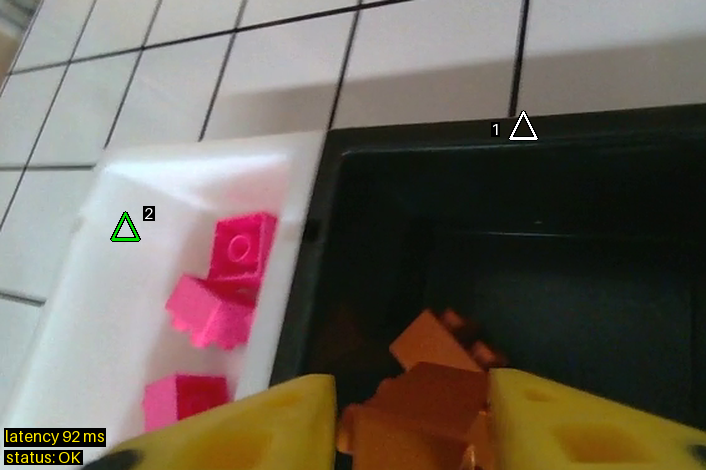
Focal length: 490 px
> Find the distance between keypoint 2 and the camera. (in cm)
21.6 cm
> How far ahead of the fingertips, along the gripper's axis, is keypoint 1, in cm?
6.0 cm
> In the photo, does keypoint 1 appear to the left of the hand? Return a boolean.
false
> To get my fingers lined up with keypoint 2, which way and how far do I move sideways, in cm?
left by 12.3 cm
